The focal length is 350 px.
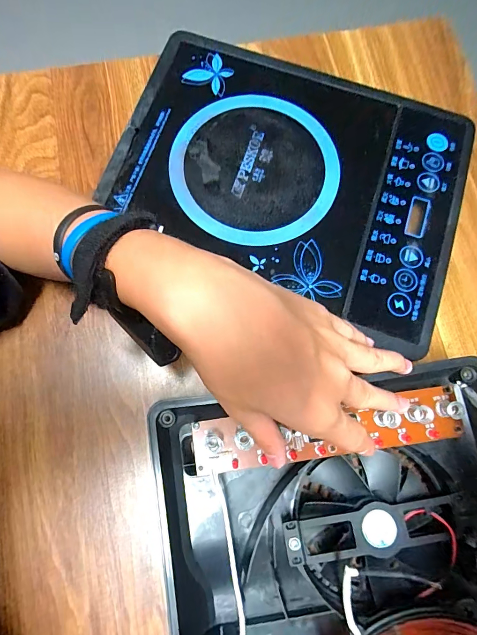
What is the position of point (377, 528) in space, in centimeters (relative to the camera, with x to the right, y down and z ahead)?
(10.2, 15.7, 26.5)

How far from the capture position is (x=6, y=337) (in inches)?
12.13

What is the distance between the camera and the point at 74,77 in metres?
0.37

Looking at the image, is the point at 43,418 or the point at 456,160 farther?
the point at 456,160

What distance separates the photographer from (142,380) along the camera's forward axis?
0.31m

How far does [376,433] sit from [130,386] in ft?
0.69

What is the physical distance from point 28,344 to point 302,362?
0.26 m

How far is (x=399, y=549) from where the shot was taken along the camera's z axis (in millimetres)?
263

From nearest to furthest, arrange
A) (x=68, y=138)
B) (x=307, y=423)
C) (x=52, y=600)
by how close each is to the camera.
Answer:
1. (x=307, y=423)
2. (x=52, y=600)
3. (x=68, y=138)

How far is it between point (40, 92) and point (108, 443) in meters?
0.39

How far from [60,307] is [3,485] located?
0.529ft

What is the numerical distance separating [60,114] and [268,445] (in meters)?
0.40

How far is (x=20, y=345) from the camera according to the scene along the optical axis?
30.8 cm

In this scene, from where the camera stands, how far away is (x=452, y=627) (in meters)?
0.24

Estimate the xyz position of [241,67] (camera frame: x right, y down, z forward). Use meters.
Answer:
(0.002, -0.272, 0.376)

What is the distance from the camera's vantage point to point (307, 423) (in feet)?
0.65

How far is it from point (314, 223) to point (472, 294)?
174mm

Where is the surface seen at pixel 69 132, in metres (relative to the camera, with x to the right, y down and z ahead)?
(-0.185, -0.202, 0.363)

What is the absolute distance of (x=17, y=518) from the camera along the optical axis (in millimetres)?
276

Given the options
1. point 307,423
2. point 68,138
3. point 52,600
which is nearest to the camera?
point 307,423

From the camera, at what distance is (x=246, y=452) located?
0.868 feet

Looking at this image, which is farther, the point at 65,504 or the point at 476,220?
the point at 476,220
